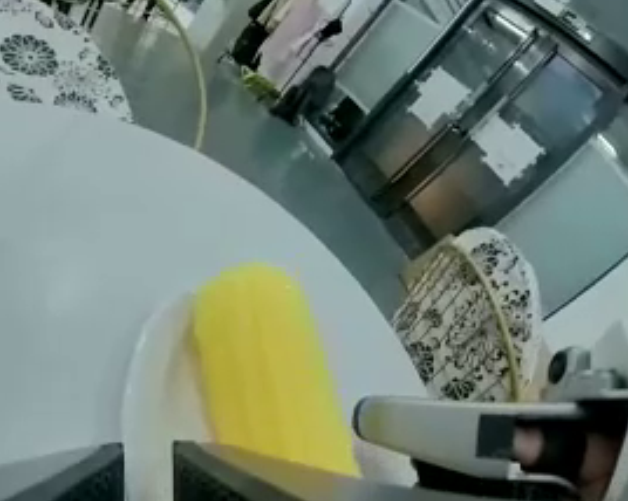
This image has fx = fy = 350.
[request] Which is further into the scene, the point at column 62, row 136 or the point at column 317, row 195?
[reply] The point at column 317, row 195
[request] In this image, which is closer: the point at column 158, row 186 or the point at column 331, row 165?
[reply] The point at column 158, row 186
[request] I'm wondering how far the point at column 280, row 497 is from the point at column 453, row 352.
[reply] 63.5 cm
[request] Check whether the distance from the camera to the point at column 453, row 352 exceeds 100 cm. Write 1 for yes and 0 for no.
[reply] 0
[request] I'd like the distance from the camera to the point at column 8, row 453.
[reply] 7.9 cm
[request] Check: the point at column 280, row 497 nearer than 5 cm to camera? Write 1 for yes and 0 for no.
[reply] 0
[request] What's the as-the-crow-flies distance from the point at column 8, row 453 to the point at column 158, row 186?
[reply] 20.0 cm
